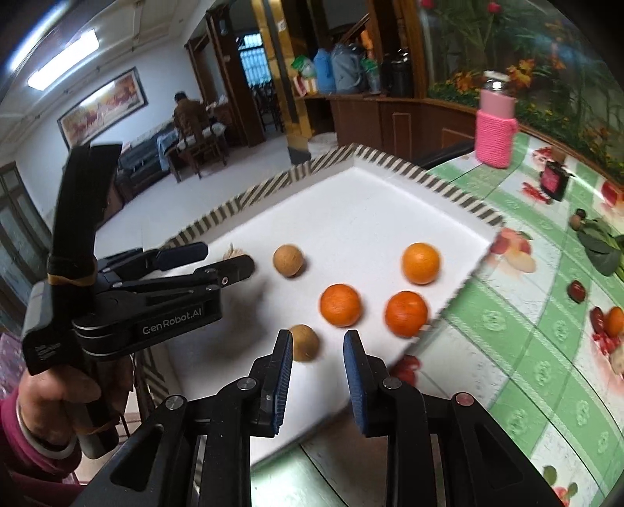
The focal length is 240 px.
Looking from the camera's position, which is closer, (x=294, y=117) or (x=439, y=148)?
(x=439, y=148)

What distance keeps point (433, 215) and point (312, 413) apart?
230 millimetres

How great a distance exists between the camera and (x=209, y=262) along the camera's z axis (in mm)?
239

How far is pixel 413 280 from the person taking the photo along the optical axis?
0.183m

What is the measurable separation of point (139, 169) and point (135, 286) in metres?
4.658

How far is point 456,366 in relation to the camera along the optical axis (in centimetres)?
14.1

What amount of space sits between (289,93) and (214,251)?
205.3cm

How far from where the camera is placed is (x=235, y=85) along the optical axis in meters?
2.441

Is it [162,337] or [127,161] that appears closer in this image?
[162,337]

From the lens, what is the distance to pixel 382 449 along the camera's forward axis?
0.384 feet

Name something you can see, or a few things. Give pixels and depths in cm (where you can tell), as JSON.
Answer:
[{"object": "oranges", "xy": [340, 305], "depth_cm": 16.2}, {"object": "tan fruit", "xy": [305, 342], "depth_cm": 15.4}, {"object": "green fruit-print tablecloth", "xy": [546, 332]}]

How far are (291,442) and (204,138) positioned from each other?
323.0cm

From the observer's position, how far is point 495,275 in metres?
0.182

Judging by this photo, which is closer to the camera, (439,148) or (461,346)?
(461,346)

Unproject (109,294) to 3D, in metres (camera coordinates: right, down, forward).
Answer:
(-0.104, 0.009, 0.090)

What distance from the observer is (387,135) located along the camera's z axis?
3.930 ft

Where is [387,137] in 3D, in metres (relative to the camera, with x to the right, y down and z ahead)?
(0.434, -0.829, 1.208)

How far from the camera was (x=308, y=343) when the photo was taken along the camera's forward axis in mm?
155
